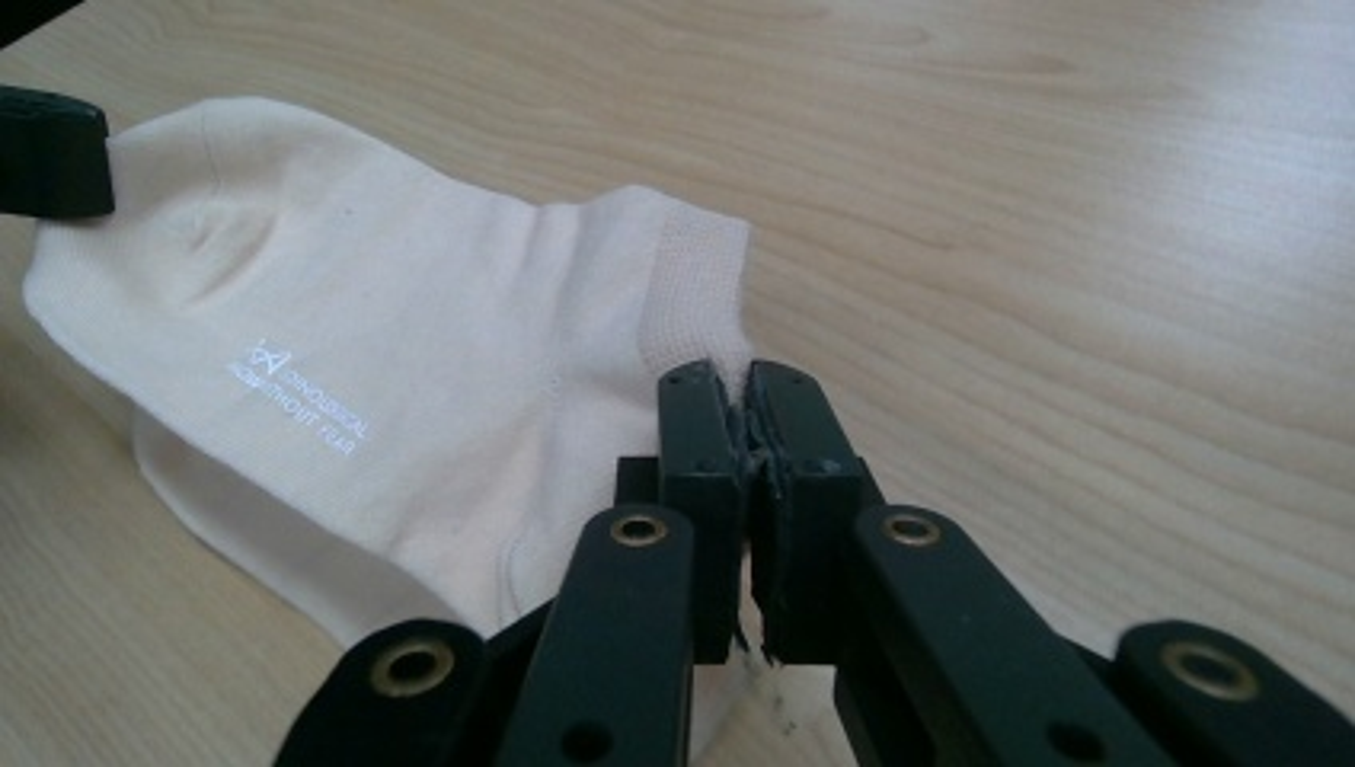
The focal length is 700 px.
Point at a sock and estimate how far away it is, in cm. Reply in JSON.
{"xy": [388, 340], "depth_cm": 13.9}
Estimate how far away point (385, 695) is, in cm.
5.2
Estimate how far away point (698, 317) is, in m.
0.11
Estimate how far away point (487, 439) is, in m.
0.12
